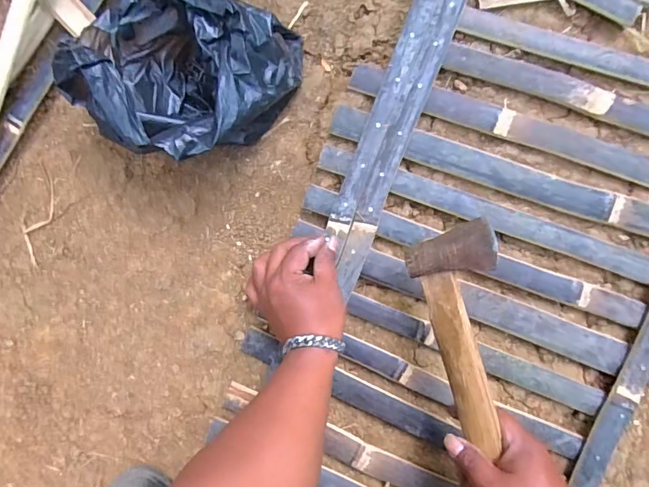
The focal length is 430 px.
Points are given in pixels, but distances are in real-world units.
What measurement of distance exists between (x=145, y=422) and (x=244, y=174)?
13.08 inches

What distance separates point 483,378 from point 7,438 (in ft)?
1.848

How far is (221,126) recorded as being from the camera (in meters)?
0.432

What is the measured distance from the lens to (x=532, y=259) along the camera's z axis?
49.7 centimetres

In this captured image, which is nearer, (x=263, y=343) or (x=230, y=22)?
(x=230, y=22)

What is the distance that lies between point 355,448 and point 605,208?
1.213 feet

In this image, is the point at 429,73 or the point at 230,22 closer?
the point at 230,22

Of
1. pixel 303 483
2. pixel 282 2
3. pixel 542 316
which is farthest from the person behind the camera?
pixel 282 2

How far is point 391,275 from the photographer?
0.490m

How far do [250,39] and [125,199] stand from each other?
239 millimetres

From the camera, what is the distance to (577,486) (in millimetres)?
450

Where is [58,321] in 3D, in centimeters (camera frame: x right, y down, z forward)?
(-33.1, 9.7, 50.3)

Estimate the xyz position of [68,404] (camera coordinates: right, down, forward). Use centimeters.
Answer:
(-32.3, 20.3, 50.0)

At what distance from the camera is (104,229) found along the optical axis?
1.691ft

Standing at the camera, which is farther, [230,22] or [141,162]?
[141,162]

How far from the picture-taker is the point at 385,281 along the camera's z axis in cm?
49.2

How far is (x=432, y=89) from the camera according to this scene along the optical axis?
49.8 cm

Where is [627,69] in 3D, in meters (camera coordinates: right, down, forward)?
(0.314, -0.179, 0.497)

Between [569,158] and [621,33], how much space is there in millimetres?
144

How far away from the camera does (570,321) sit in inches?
18.76

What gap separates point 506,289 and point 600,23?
301mm

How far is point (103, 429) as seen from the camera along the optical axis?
0.501m

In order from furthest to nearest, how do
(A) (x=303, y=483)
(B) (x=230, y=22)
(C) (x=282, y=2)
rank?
(C) (x=282, y=2), (B) (x=230, y=22), (A) (x=303, y=483)
